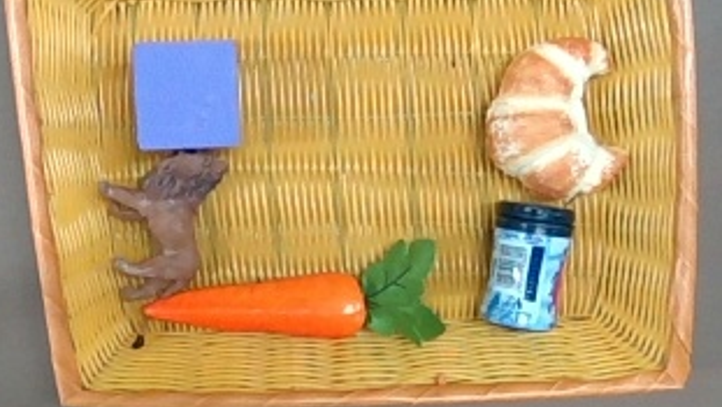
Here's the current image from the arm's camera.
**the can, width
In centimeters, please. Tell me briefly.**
Approximately 4.5 cm.

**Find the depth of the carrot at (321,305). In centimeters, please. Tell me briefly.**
58.0 cm, roughly.

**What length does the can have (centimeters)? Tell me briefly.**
Around 8.0 cm long.

